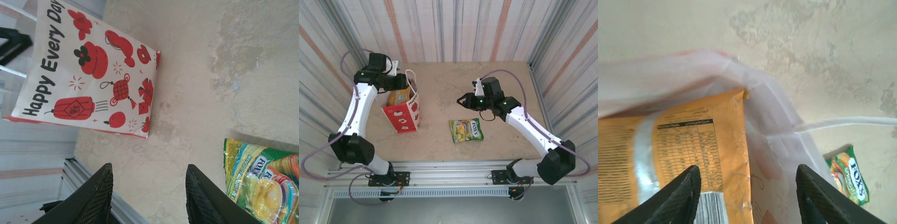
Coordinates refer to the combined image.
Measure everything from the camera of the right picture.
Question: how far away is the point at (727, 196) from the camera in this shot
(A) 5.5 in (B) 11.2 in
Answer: A

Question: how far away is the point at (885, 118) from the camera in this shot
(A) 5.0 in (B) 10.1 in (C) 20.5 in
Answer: C

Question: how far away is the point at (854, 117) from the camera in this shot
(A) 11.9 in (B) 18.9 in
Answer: B

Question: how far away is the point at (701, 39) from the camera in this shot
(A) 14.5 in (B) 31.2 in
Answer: A

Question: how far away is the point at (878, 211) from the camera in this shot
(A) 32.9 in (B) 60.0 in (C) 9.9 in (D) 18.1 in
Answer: D

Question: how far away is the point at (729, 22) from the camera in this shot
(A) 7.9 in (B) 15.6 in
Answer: B

